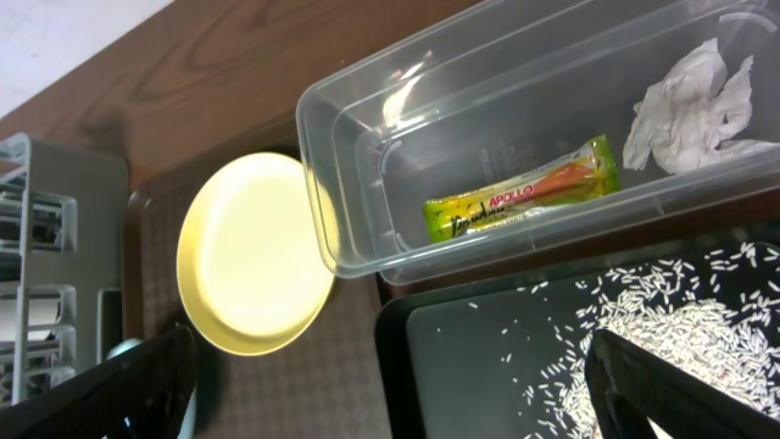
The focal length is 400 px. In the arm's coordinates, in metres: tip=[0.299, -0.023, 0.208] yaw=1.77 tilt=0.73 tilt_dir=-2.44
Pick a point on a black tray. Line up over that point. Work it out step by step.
Black tray: pixel (453, 394)
Spot straight below the gripper: (502, 318)
Gap right in the image ~ -0.038 m
Gap up in the image ~ -0.057 m
Image right, in the arm's axes = (cos(yaw), sin(yaw)) = (cos(1.77), sin(1.77)) = (-0.198, 0.980)
Image up, in the arm's axes = (-sin(yaw), cos(yaw)) = (-0.980, -0.198)
Move = gap right * image right + gap up * image up = -0.038 * (-0.198, 0.980) + (-0.057) * (-0.980, -0.198) = (0.063, -0.026) m
New position = tip + move = (0.299, -0.023) + (0.063, -0.026) = (0.362, -0.049) m
Distance to move = sqrt(0.063**2 + (-0.026)**2) = 0.068 m
Lined up before the move (within 0.02 m)? 0.068 >= 0.02, so no
